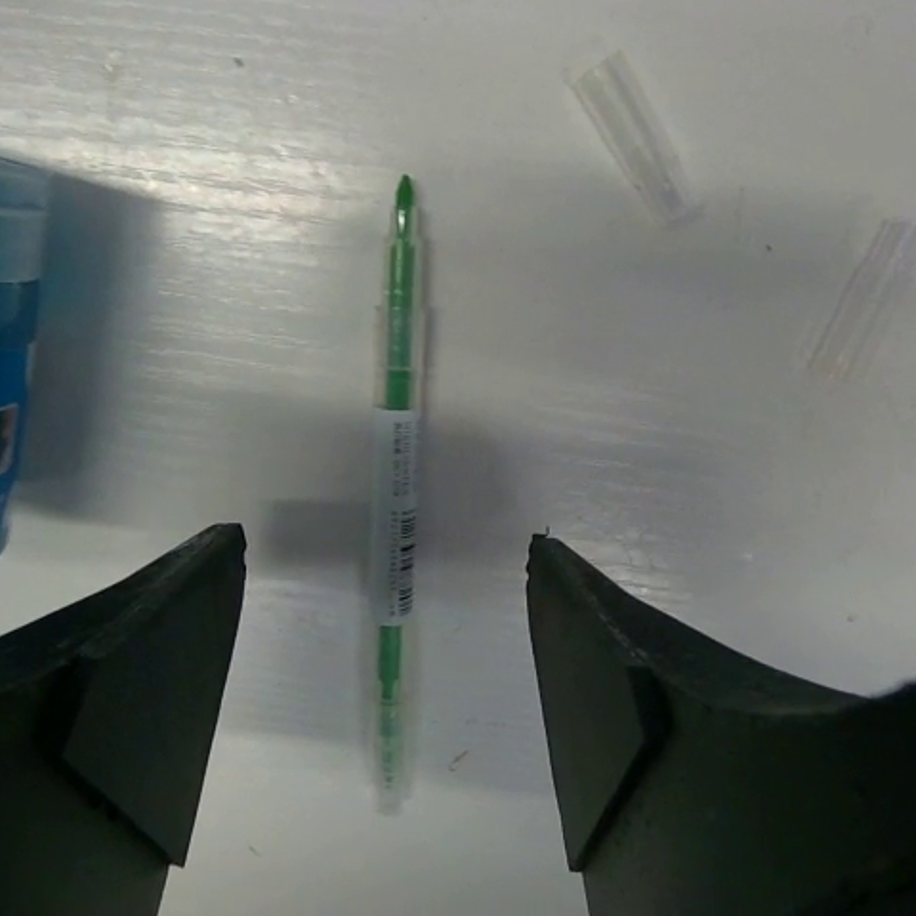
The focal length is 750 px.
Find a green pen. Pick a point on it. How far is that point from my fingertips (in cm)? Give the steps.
Where the fingertips would meet: pixel (379, 549), depth ≈ 14.9 cm
Green pen: pixel (399, 344), depth ≈ 15.6 cm
Ahead = object depth - fingertip depth = 15.6 - 14.9 = 0.7 cm
Right of the fingertips ≈ 0.4 cm
Down from the fingertips ≈ -4.2 cm
Distance = √(ahead² + right² + down²) = √(0.7² + 0.4² + (-4.2)²) = 4.3 cm
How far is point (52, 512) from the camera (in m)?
0.165
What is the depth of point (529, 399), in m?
0.161
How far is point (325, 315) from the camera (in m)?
0.155
